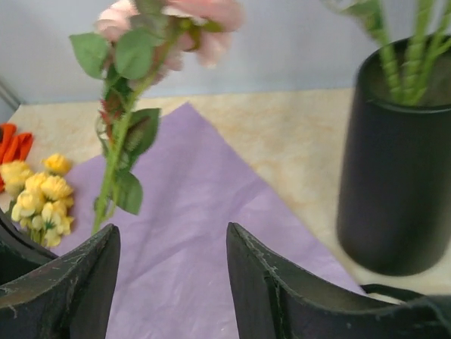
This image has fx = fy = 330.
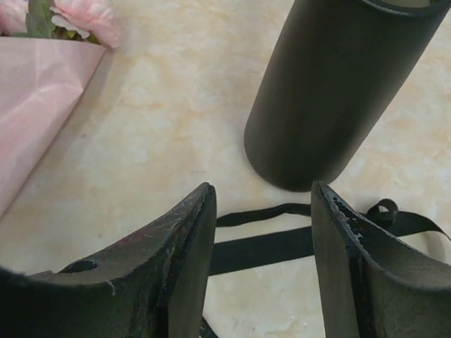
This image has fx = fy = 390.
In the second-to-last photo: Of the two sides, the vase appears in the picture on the right.
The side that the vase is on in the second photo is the right.
